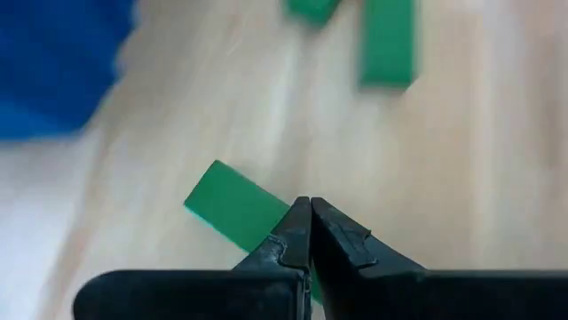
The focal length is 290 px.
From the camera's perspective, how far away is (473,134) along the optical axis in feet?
0.392

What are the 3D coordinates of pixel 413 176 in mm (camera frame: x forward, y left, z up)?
(117, -52, -6)

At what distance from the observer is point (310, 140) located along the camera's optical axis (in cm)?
12.4

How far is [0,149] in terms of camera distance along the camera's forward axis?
13.3 centimetres

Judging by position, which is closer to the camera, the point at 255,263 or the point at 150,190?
the point at 255,263

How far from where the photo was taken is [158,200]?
0.403 ft

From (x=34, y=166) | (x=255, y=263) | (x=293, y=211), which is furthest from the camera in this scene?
(x=34, y=166)

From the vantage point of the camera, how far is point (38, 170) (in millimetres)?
129

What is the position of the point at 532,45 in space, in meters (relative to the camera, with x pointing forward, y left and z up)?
(0.126, -0.109, 0.052)

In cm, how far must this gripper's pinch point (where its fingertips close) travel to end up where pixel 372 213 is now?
2.5

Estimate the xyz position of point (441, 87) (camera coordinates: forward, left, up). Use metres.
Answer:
(0.125, -0.068, 0.033)

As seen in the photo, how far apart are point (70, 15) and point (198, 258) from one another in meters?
0.111

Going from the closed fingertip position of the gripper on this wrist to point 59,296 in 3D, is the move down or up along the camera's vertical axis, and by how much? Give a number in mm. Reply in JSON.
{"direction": "down", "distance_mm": 36}

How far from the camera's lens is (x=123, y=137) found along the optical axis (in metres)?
0.130

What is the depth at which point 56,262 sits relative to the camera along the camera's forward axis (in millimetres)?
120

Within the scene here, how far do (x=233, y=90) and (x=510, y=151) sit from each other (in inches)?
4.74

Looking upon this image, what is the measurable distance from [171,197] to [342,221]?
7.6cm

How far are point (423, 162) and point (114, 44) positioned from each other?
15.3 centimetres

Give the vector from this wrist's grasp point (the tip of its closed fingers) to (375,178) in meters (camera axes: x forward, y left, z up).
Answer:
(0.009, -0.027, 0.013)

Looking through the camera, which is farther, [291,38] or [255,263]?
[291,38]

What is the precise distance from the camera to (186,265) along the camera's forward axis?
11.6cm

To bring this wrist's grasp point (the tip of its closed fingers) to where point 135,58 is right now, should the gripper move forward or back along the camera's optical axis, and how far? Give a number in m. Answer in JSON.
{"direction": "forward", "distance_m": 0.029}

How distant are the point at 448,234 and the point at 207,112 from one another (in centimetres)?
11.3

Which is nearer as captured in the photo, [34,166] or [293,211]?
[293,211]

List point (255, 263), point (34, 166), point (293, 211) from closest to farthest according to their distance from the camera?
point (255, 263)
point (293, 211)
point (34, 166)

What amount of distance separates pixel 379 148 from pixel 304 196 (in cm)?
4.0

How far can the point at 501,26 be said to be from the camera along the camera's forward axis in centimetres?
12.9
